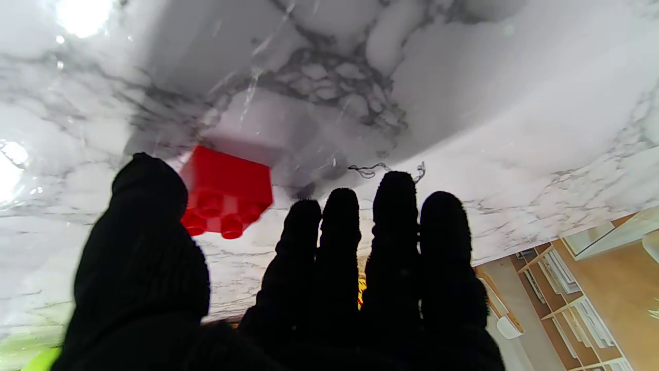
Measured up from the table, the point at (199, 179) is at 0.015 metres.
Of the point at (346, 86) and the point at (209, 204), the point at (209, 204) is higher.
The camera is 0.078 metres above the table.
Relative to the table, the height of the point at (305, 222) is 0.020 metres.
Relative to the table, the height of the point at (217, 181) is 0.015 metres.
